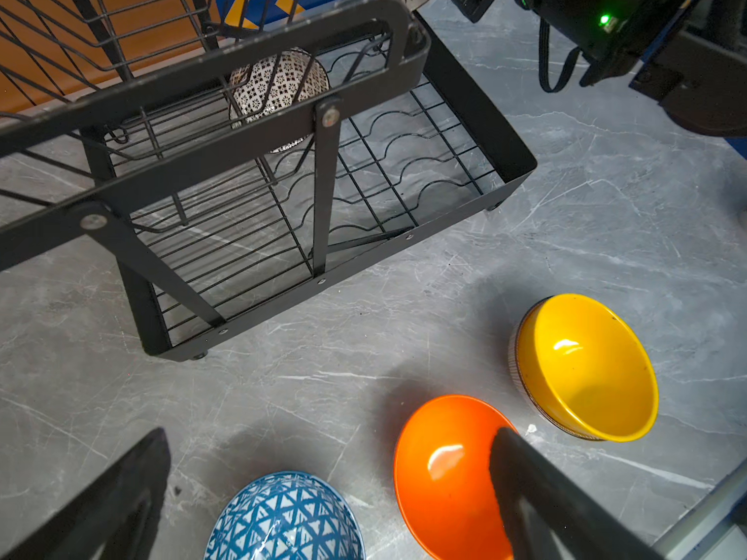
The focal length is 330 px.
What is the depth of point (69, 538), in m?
0.058
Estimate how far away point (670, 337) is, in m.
0.357
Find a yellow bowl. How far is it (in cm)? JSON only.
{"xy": [578, 359], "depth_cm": 31.4}
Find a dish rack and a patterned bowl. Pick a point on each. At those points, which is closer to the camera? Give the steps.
Dish rack: pixel (59, 119), depth ≈ 9.0 cm
Patterned bowl: pixel (286, 517), depth ≈ 28.3 cm
Compare the depths: 9.0 < 28.3
Closer to the camera: dish rack
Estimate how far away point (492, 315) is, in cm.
35.9
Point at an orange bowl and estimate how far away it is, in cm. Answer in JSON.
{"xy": [447, 501], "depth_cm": 28.3}
